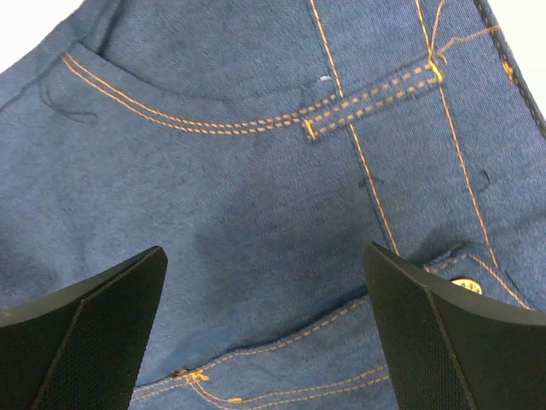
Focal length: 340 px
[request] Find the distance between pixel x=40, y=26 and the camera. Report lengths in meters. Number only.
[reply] 0.185
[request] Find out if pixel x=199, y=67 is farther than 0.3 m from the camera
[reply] no
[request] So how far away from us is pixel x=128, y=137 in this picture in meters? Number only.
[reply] 0.181
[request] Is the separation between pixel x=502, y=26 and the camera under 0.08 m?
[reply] no
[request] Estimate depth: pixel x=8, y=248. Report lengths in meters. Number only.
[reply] 0.210
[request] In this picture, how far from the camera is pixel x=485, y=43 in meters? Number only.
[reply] 0.132
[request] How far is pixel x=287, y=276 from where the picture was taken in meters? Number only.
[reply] 0.175
